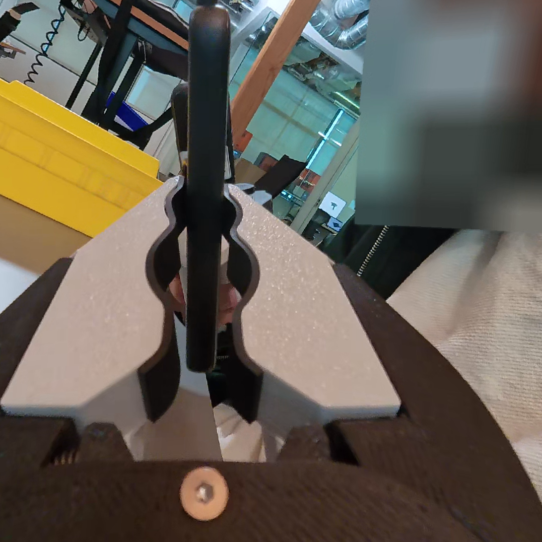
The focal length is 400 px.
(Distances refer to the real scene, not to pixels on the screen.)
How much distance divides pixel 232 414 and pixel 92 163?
0.294 metres

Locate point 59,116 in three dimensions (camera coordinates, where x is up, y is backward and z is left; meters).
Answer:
(0.232, -0.532, 0.320)

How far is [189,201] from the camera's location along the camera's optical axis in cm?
11.5

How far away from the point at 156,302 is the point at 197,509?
0.129 feet

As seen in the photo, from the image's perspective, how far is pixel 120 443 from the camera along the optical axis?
0.059 metres

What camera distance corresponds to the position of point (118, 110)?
2460mm

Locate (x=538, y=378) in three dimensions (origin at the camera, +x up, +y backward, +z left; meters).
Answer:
(-0.059, -0.272, -0.151)

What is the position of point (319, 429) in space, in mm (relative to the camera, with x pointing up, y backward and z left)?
(-23, -67, -6)

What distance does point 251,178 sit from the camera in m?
4.552

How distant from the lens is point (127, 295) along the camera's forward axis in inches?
3.24

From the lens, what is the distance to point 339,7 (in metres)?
3.775

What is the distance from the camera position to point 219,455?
27.1 cm

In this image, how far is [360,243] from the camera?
370 millimetres

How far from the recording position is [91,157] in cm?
40.2
